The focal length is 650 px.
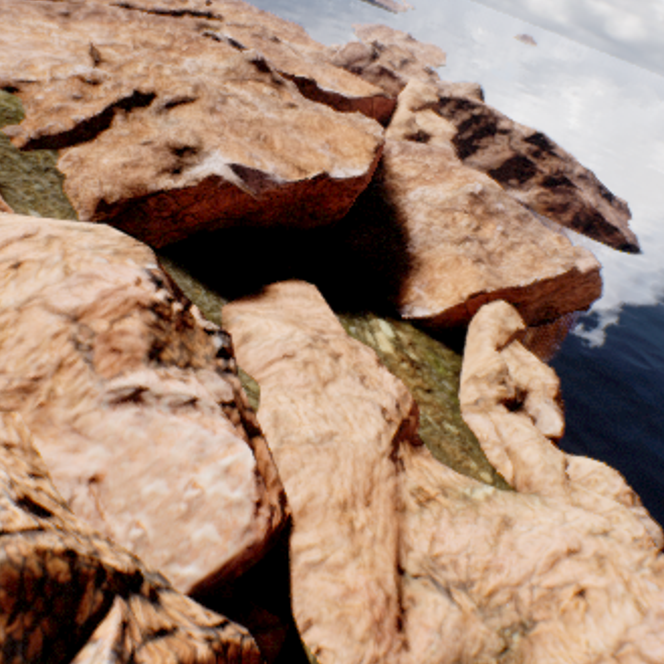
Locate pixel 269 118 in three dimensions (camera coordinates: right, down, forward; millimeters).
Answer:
(-5378, -18428, 52710)

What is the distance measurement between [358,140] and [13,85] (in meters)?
27.4

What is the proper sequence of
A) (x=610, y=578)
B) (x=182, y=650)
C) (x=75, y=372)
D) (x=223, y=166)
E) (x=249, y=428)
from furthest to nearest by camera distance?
(x=223, y=166) > (x=610, y=578) > (x=249, y=428) > (x=75, y=372) > (x=182, y=650)

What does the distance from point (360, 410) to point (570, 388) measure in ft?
103

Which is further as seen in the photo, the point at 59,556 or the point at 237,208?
the point at 237,208

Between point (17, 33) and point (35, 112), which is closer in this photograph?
point (35, 112)

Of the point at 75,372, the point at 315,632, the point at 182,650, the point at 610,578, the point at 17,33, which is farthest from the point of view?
the point at 17,33

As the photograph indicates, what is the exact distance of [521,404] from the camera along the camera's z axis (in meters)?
47.8

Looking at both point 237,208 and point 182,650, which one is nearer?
point 182,650

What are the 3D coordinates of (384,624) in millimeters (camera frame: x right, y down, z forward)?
(1817, 10281, 25761)

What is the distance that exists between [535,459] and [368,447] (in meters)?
15.2

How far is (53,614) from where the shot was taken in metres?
14.0

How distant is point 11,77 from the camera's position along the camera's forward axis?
137 ft

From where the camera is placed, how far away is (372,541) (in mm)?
27365

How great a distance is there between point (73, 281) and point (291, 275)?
955 inches

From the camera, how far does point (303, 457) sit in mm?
28488

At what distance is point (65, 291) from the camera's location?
23740mm

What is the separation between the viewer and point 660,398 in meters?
62.1

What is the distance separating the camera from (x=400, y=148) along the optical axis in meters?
73.0

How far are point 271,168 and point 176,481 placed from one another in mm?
27693

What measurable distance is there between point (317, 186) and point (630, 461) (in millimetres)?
31595

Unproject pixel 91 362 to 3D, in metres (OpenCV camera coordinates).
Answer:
(-8.47, 0.91, 22.82)

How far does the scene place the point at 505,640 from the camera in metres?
26.9
